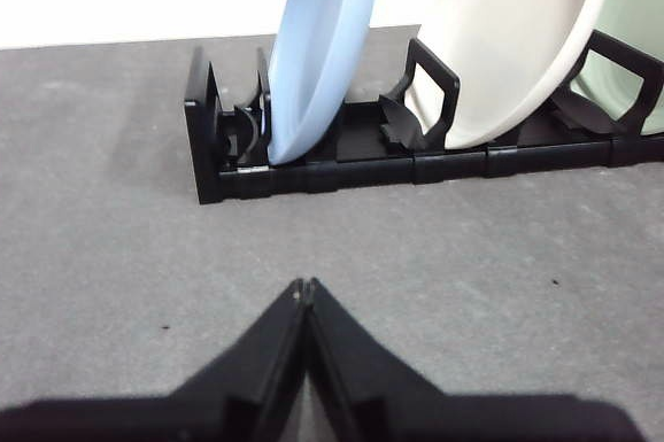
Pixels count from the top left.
Operator: In the direction the gripper is pointing, how far off is the black plate rack located at (373,144)?
a) 31 cm
b) 47 cm
Robot: a) 31 cm
Operator: Side offset from my fingertips to the black plate rack located at (373,144)?
a) left by 6 cm
b) right by 6 cm
Robot: b) right by 6 cm
